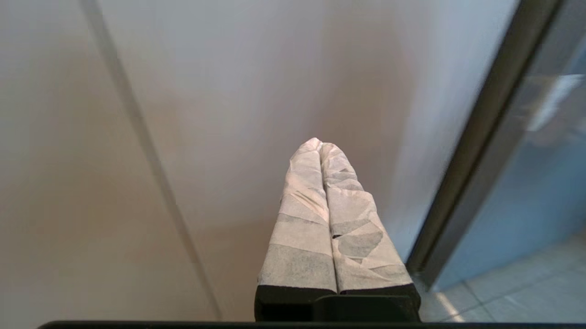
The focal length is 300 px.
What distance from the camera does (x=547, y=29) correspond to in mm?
418

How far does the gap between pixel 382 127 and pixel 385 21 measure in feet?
0.532

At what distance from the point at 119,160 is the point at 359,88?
307 millimetres

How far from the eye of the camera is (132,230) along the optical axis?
41.5cm

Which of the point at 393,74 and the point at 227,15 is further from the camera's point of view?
the point at 393,74

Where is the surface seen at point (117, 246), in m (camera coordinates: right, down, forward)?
(-0.248, 0.112, 0.426)

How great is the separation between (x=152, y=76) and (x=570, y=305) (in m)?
1.186

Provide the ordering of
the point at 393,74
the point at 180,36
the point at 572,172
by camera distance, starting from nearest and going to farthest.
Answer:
the point at 180,36 → the point at 393,74 → the point at 572,172

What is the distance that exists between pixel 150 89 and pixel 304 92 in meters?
0.174

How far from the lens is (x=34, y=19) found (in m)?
0.235

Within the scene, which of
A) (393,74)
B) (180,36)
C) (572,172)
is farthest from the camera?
(572,172)

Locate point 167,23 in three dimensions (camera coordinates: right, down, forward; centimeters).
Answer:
(-11.2, -13.1, 27.0)

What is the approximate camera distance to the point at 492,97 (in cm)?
51.1

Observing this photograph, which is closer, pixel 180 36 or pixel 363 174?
pixel 180 36

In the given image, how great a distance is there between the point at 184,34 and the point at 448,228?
2.299 ft

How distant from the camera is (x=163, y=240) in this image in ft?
1.476

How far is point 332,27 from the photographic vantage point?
32.9 centimetres

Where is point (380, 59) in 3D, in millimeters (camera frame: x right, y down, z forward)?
(113, -140, 379)

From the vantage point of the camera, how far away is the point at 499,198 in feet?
1.940

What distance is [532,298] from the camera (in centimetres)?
85.9

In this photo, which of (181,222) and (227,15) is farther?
(181,222)

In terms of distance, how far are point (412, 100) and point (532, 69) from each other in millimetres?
192

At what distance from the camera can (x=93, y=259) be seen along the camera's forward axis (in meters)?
0.425
